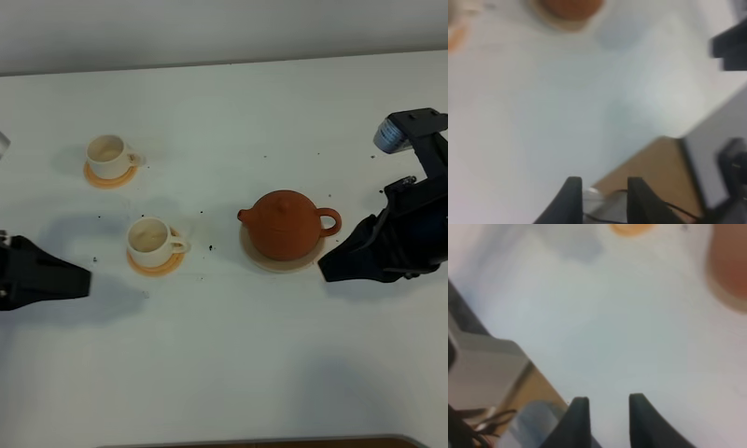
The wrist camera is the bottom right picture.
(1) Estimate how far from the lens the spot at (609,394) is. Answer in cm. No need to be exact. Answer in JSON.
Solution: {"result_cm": 31}
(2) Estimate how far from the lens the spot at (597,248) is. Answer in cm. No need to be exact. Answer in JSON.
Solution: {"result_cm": 35}
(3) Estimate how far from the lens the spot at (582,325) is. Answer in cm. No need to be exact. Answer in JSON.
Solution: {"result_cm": 35}
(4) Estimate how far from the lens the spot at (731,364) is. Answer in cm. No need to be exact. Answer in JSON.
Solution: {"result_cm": 25}
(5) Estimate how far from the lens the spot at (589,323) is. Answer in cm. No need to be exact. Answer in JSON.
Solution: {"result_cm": 35}
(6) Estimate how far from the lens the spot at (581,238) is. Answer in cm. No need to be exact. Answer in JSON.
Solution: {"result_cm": 37}
